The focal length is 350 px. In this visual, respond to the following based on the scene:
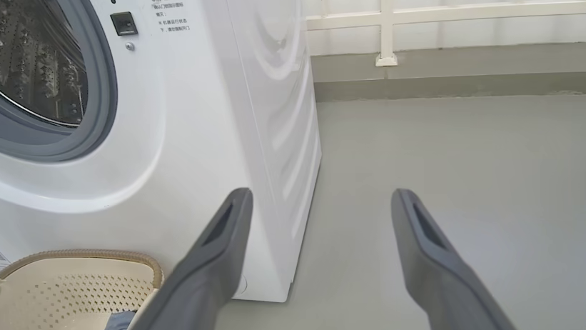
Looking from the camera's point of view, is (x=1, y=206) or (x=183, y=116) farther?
(x=1, y=206)

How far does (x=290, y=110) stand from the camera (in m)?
0.553

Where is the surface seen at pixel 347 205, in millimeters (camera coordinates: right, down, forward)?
(116, 85, 750)

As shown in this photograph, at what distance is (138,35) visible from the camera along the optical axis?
34.7 cm

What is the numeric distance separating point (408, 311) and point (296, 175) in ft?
0.894

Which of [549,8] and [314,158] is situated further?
[549,8]

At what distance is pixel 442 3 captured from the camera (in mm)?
1021

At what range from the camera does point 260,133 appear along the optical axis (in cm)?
43.8

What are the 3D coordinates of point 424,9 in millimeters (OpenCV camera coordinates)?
(393, -463, 1011)

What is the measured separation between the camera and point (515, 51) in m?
1.092

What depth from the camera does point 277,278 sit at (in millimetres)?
528

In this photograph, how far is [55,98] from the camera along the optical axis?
0.551 metres

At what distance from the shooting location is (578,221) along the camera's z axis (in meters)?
0.616

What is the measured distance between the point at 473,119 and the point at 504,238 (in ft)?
1.404

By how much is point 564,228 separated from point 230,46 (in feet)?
2.125

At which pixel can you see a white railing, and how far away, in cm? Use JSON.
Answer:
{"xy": [495, 9], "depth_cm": 96.9}

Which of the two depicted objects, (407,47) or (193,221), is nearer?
(193,221)

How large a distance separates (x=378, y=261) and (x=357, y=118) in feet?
1.686
